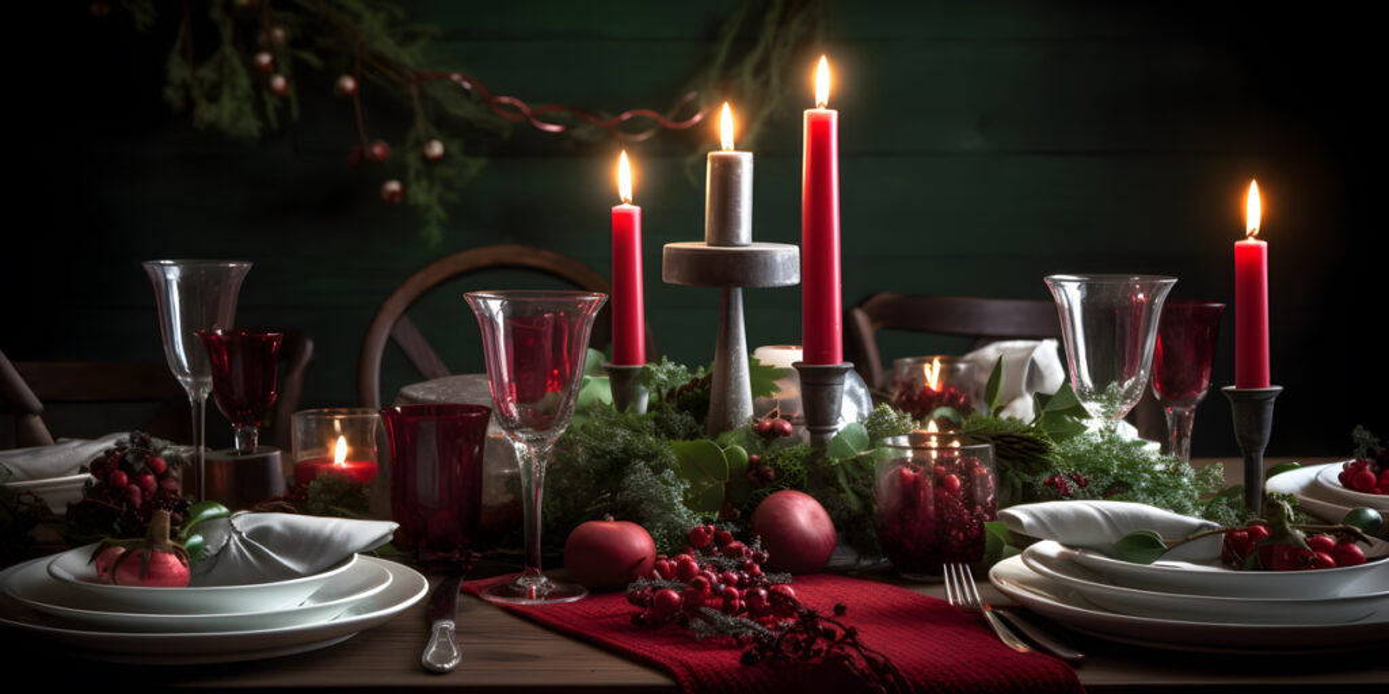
When you look at this picture and think about how far things are from the camera, which would you say is nearer, the white ceramic plate near 186,597 or the red glass cup near 437,479?
Answer:
It's the white ceramic plate.
When you look at this picture and think about how far things are from the camera, which would you say is nearer, the candle holder near 731,311 or the folded napkin near 1110,526?
Answer:
It's the folded napkin.
I'm curious how wide the candle holder near 731,311 is. Round it.
Answer:
Approximately 0.1 m.
